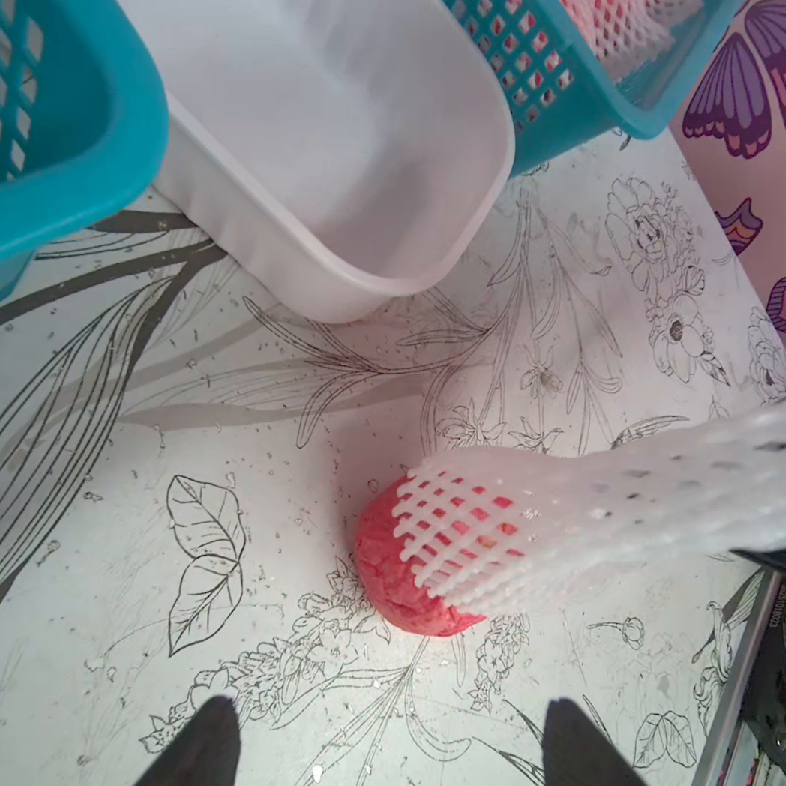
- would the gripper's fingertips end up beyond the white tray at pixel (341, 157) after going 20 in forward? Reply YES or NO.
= YES.
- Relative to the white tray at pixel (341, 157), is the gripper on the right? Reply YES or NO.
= YES.
